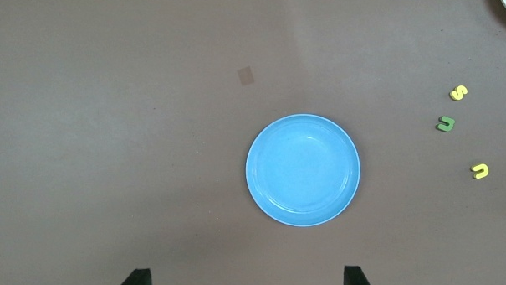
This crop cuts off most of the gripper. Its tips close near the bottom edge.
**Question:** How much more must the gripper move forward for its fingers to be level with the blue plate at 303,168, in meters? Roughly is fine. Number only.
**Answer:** 0.42

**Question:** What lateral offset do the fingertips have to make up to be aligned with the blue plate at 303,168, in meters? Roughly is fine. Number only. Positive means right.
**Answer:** 0.07

